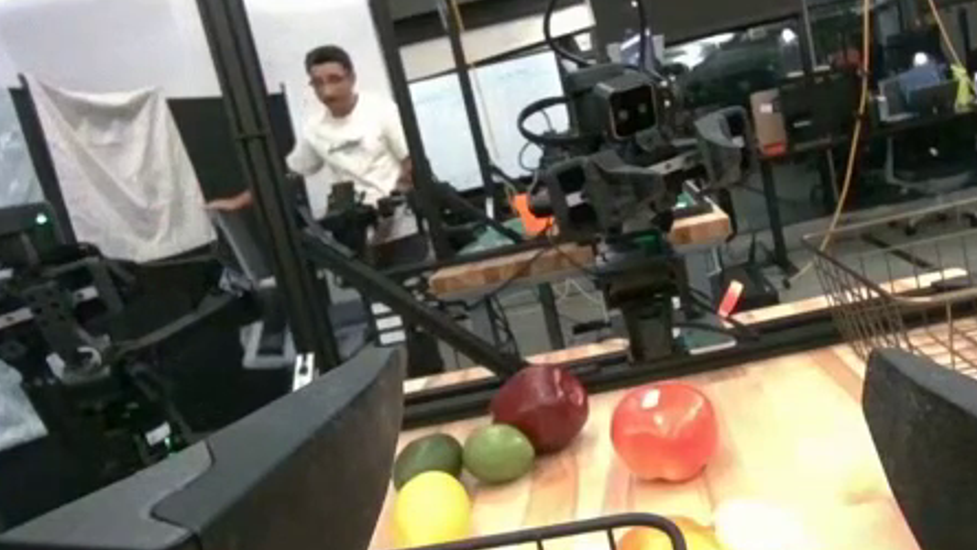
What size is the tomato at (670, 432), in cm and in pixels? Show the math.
True size ≈ 7.7 cm
Edge pixels: (612, 432), (716, 432)
Apparent size = 716 - 612 = 104 px
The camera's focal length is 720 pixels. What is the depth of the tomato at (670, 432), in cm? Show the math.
Depth = focal length × true size / apparent size = 720 × 7.7 / 104 = 53.3 cm
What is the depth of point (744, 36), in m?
4.347
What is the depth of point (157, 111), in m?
3.277
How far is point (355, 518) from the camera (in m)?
0.089
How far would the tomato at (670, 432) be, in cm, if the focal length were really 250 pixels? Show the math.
Depth = focal length × true size / apparent size = 250 × 7.7 / 104 = 18.5 cm
